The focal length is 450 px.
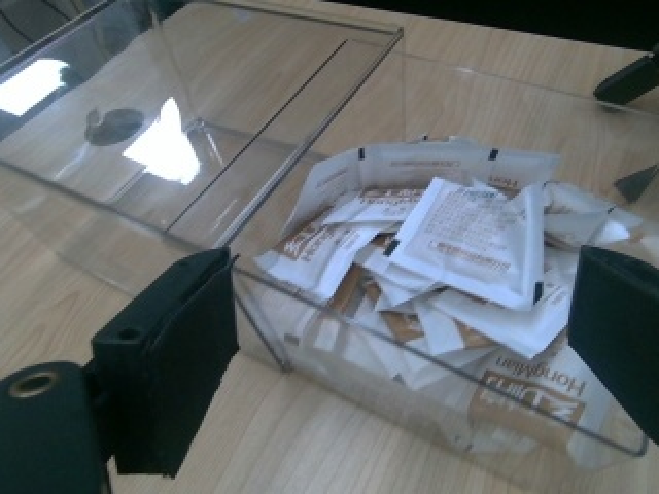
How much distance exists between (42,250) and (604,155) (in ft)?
1.142

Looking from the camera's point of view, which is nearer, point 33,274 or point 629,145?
point 629,145

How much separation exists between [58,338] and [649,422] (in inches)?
11.46

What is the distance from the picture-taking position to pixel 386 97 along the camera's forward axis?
22.6cm

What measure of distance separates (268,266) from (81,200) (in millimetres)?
83

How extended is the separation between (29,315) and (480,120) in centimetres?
28.8

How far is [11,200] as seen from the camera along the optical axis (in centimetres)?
24.2

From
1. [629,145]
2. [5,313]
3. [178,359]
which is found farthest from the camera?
[5,313]

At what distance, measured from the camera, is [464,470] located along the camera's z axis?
200 mm

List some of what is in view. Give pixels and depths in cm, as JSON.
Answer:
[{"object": "sachets", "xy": [464, 235], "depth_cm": 18.4}, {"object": "box wall", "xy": [330, 71], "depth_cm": 21.7}]

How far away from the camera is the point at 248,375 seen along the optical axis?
0.789 ft

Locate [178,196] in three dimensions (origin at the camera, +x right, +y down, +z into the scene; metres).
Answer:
(-0.108, -0.036, 0.326)

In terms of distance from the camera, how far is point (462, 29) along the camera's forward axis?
1.361ft

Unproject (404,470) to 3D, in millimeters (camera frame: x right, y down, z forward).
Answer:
(35, 103, 203)

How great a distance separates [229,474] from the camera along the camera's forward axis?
0.212m

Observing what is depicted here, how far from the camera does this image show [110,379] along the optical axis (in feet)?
0.216

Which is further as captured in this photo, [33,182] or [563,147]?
[563,147]

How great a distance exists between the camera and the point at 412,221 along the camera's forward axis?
0.199m
